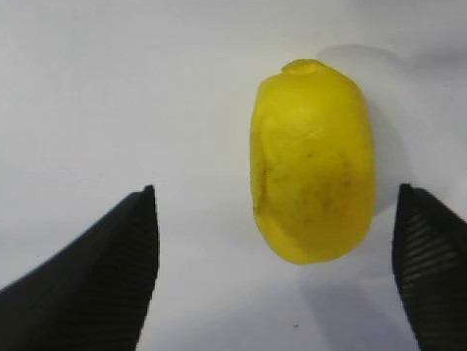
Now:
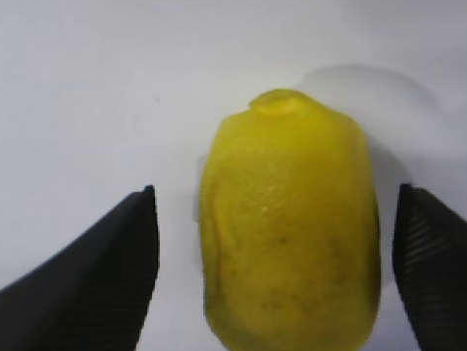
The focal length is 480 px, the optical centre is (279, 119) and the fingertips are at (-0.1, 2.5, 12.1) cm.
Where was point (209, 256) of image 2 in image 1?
[258, 167]
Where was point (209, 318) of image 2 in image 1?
[257, 217]
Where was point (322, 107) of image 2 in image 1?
[334, 70]
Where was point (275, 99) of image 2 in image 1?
[300, 65]
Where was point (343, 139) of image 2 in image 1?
[350, 89]
